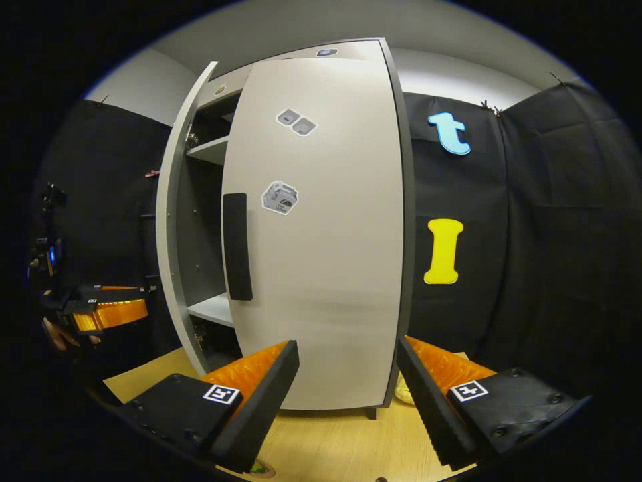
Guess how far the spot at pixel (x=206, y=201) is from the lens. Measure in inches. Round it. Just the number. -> 21
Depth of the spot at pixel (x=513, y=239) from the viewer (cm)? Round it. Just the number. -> 69
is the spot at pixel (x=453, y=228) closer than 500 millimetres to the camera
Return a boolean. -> false
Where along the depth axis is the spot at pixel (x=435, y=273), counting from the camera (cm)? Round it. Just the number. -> 81
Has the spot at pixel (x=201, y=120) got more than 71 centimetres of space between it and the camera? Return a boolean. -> false
